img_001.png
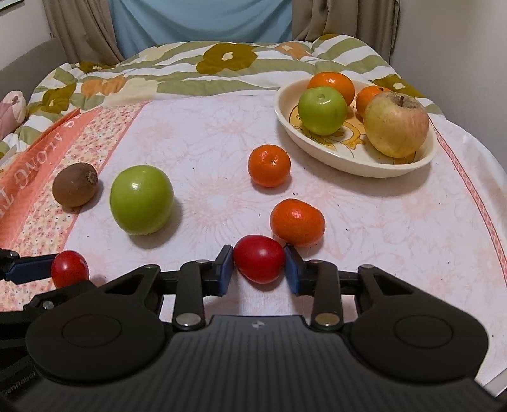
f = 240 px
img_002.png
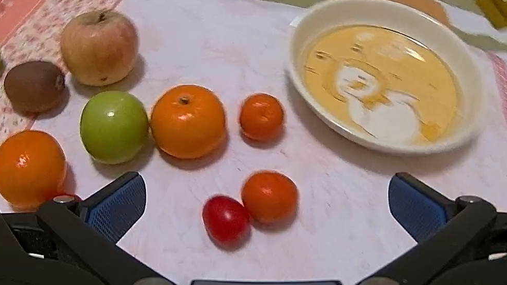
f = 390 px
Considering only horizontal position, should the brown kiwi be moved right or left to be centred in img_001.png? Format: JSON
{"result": "right"}
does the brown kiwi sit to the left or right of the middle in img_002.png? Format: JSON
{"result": "left"}
